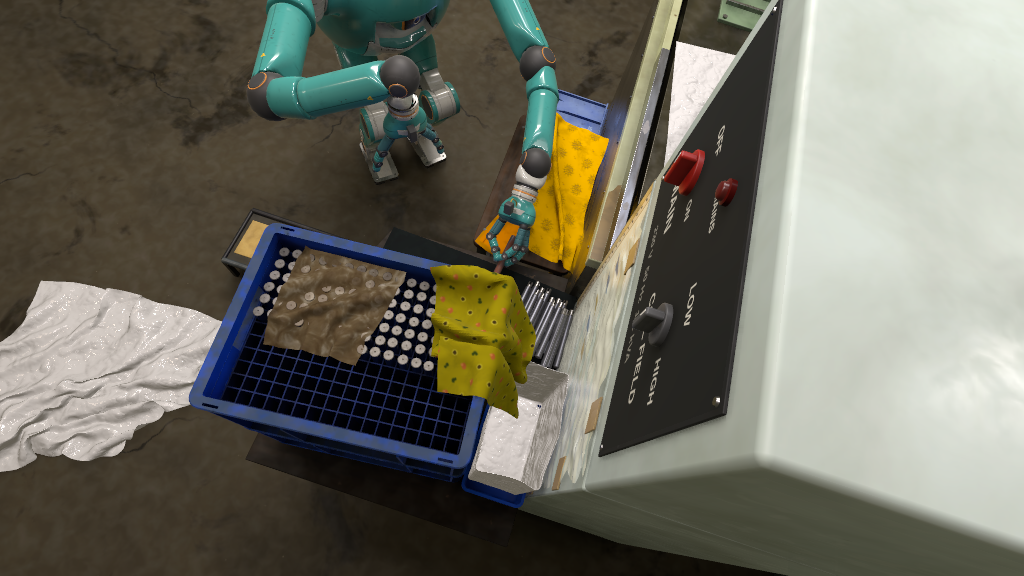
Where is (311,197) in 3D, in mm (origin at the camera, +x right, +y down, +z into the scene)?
(-755, -341, 2009)

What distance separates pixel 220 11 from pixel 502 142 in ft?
4.445

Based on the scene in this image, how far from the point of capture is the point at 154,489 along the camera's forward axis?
5.184 feet

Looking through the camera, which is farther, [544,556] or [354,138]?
[354,138]

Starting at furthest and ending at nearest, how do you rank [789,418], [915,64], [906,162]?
[915,64], [906,162], [789,418]

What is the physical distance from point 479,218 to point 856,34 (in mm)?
1683

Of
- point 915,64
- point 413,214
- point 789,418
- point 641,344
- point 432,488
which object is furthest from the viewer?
point 413,214

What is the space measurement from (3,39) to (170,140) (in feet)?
2.746

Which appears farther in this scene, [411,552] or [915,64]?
[411,552]

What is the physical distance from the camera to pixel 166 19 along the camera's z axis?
224.8 cm

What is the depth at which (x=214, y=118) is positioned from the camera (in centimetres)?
209.1

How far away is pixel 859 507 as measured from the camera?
30.1 cm

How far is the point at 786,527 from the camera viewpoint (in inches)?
17.26

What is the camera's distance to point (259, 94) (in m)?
1.032

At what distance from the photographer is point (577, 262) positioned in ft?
4.539

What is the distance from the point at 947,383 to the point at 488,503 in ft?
3.114

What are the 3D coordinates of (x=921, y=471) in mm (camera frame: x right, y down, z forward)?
(225, 101, 293)

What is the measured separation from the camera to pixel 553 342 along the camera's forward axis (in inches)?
48.83

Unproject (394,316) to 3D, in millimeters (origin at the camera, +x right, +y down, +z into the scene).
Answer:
(-193, 47, 876)

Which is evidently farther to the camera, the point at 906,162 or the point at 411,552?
the point at 411,552

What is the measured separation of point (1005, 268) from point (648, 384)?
0.274 metres

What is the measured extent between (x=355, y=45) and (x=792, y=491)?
1.500 meters

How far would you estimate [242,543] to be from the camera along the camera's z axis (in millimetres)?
1554
